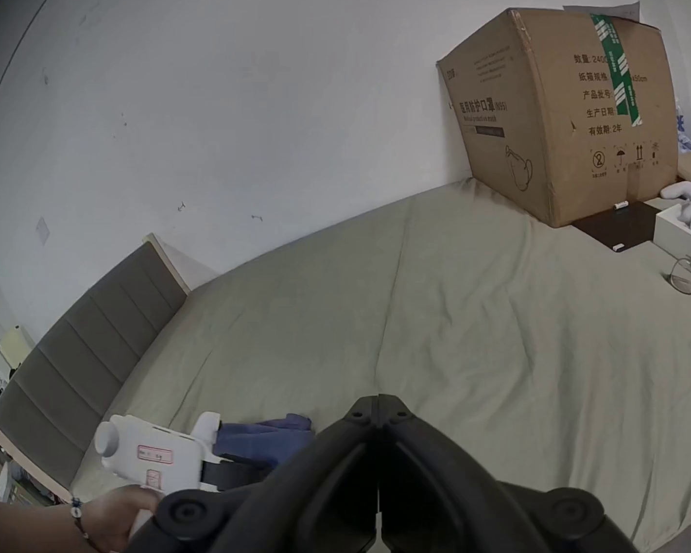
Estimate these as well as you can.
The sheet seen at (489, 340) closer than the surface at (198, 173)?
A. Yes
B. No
A.
